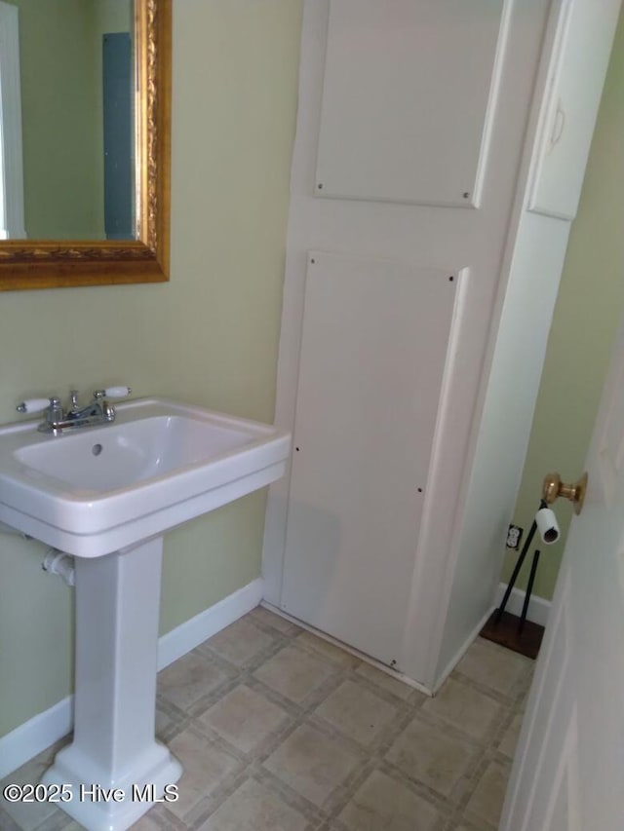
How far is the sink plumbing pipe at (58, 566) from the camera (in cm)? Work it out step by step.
Edge pixels: (42, 561), (75, 581)
Actual size ≈ 8.1 cm
Size in the image = √((75 − 42)² + (581 − 561)²) = 39 px
Focal length ≈ 610 px
Distance from the camera = focal length × actual size ÷ size in the image = 610 × 8.1 ÷ 39 = 126.7 cm
